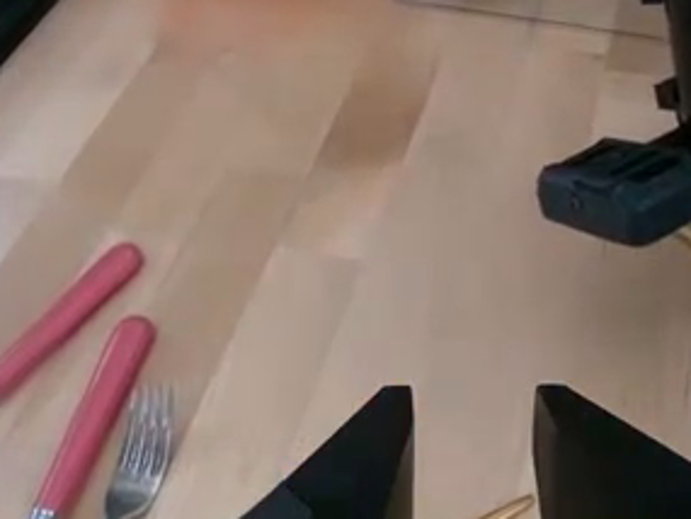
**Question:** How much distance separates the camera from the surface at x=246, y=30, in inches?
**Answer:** 20.2 inches

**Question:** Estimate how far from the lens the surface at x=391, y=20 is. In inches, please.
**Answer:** 19.5 inches

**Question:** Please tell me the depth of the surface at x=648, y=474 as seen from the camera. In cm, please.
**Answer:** 7.5 centimeters

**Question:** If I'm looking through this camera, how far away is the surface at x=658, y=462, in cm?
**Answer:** 7.8 centimeters

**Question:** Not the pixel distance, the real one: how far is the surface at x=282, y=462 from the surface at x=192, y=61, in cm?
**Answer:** 28.3 centimeters

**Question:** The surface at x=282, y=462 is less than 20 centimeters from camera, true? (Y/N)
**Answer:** N

